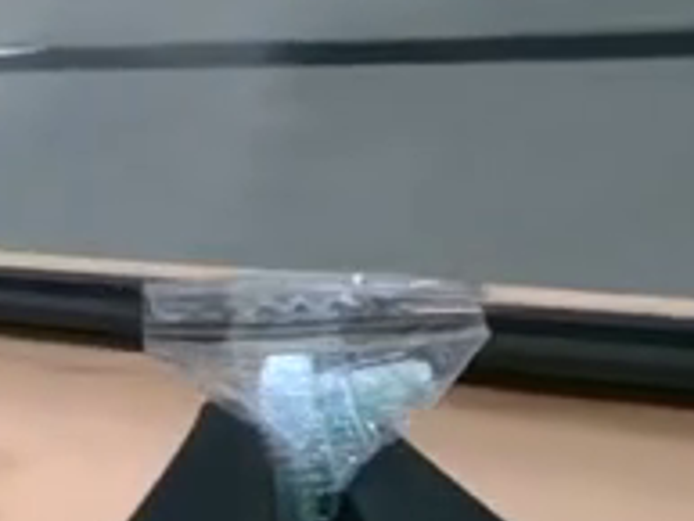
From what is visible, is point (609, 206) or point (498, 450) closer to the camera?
point (498, 450)

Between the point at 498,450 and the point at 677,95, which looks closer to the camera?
the point at 498,450

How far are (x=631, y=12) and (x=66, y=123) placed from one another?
1016mm

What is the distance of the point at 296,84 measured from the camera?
82.10 inches

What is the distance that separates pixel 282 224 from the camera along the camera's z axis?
1.81 meters

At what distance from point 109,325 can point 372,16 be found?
1.85 m

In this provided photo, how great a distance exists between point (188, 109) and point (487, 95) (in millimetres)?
531

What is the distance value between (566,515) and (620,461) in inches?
0.96

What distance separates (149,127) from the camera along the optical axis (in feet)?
6.83

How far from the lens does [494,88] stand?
1.96 meters

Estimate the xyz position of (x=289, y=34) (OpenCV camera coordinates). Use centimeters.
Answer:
(-11.4, -42.9, 221.3)

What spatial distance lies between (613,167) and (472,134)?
23.2 centimetres

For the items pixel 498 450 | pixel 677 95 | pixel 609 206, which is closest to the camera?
pixel 498 450

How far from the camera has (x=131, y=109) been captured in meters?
2.13

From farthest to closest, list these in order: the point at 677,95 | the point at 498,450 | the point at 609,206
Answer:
the point at 677,95
the point at 609,206
the point at 498,450

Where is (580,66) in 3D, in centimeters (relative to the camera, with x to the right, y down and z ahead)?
(37.0, -31.5, 195.8)

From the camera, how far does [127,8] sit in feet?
7.91

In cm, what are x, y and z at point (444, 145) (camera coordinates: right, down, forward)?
(14.5, -18.1, 187.2)

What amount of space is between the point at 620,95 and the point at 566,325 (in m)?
1.57

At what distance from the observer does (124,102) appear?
2157 mm

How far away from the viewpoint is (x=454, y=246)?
1702 millimetres

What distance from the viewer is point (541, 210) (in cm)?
172.4
